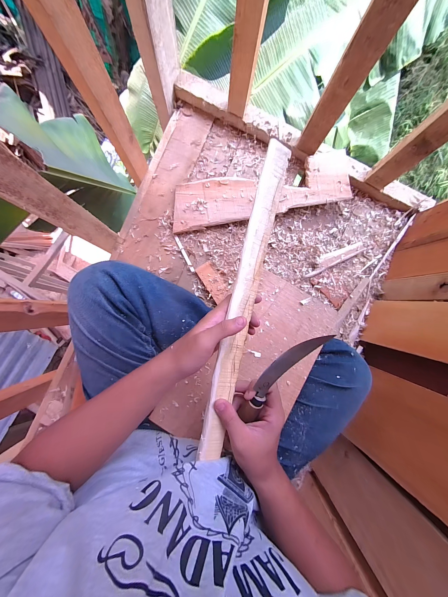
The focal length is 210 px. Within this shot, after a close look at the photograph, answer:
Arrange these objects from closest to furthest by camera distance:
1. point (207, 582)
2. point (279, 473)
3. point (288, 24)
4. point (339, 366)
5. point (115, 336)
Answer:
point (207, 582) → point (279, 473) → point (115, 336) → point (339, 366) → point (288, 24)

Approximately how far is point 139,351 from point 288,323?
0.260 m

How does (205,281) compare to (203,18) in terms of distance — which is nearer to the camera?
(205,281)

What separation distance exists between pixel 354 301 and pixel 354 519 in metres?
0.460

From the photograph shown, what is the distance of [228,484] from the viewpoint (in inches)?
9.78

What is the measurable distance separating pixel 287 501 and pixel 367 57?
66.1 centimetres

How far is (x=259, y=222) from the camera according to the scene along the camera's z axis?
0.279 m

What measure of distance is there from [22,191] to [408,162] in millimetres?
721

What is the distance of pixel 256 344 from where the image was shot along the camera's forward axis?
0.377m

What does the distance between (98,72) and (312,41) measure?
1176 millimetres

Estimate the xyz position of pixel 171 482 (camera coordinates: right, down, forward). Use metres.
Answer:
(-0.055, 0.192, 0.221)

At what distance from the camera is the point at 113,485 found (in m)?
0.268

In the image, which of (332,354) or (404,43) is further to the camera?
(404,43)

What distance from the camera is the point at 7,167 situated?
263 mm

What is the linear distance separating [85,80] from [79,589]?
0.555 meters

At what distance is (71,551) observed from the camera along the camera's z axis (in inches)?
6.27

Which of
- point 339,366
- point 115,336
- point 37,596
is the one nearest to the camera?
point 37,596

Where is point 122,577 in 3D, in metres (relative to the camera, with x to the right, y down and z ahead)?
(-0.071, 0.194, 0.147)

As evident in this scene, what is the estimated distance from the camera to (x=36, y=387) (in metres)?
0.502

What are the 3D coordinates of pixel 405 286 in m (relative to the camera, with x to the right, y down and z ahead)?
(0.441, -0.029, 0.513)

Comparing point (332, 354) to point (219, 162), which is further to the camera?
point (219, 162)

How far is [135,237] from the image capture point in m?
0.562

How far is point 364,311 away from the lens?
575 millimetres
